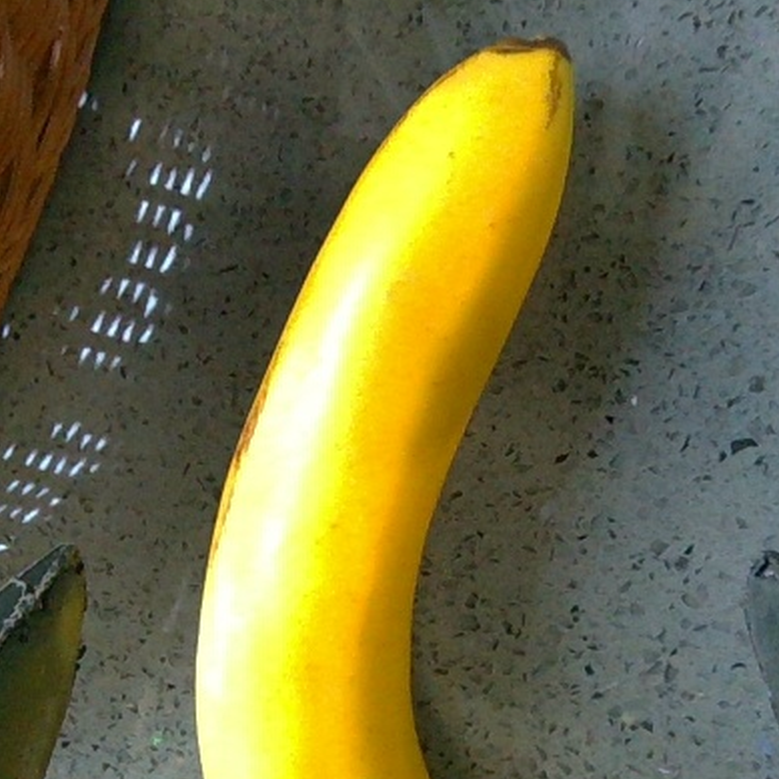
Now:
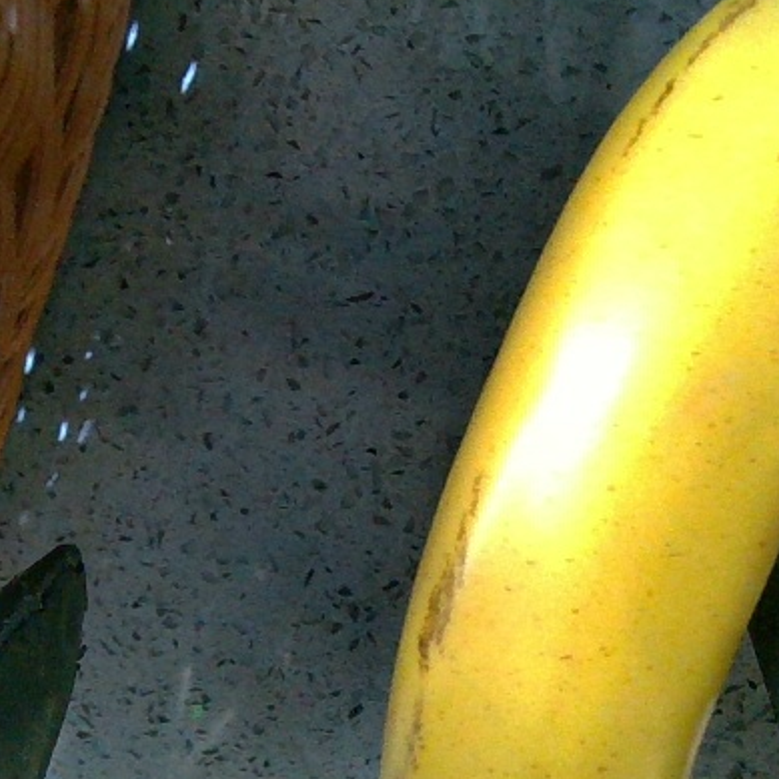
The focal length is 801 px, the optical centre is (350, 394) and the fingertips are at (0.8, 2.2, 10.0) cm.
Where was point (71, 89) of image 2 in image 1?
[42, 122]
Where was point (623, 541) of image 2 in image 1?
[349, 391]
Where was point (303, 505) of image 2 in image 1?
[185, 416]
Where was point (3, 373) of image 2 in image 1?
out of view
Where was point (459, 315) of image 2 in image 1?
[292, 279]
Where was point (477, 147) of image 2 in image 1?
[306, 168]
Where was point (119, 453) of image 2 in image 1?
[61, 383]
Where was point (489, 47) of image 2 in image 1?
[316, 105]
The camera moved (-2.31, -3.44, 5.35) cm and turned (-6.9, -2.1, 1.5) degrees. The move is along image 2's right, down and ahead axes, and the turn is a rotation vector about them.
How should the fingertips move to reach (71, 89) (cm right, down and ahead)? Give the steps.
In image 1: (42, 122)
Lens distortion: small
With the camera's turn undone = (42, 122) rotated by (6.9, 2.1, -1.5) degrees = (53, 22)
Shift in y = 22 − 89 = -67 px
Pixels from centre = 22 − 394 = -372 px
Depth = (focal length × move down − pixels from centre × move ahead) ÷ shift = (801 × (-3.44) − (-372) × 5.35) ÷ (-67) = (-2755.44 − (-1990.2)) ÷ (-67) = -765.24 ÷ (-67) = 11.4 cm
Right of the camera = (x − centre x) × depth ÷ focal length = (71 − 350) × 11.4 ÷ 801 = -4.0 cm
Down from the camera = (y − centre y) × depth ÷ focal length = (89 − 394) × 11.4 ÷ 801 = -4.3 cm
Offset = (right, down, depth) − fingertips = (-4.0, -4.3, 11.4) − (0.8, 2.2, 10.0) = (-4.8, -6.5, 1.4) cm
If I closed now, would that point be between the fingertips? no
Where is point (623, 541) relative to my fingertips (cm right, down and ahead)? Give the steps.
In image 1: (349, 391)
Lens distortion: small
With the camera's turn undone = (349, 391) rotated by (6.9, 2.1, -1.5) degrees = (377, 294)
Shift in y = 294 − 541 = -247 px
Pixels from centre = 294 − 394 = -100 px
Depth = (focal length × move down − pixels from centre × move ahead) ÷ shift = (801 × (-3.44) − (-100) × 5.35) ÷ (-247) = (-2755.44 − (-535)) ÷ (-247) = -2220.44 ÷ (-247) = 9.0 cm
Right of the camera = (x − centre x) × depth ÷ focal length = (623 − 350) × 9.0 ÷ 801 = 3.1 cm
Down from the camera = (y − centre y) × depth ÷ focal length = (541 − 394) × 9.0 ÷ 801 = 1.7 cm
Offset = (right, down, depth) − fingertips = (3.1, 1.7, 9.0) − (0.8, 2.2, 10.0) = (2.3, -0.5, -1.0) cm
If I closed now, would that point be between the fingertips? maybe
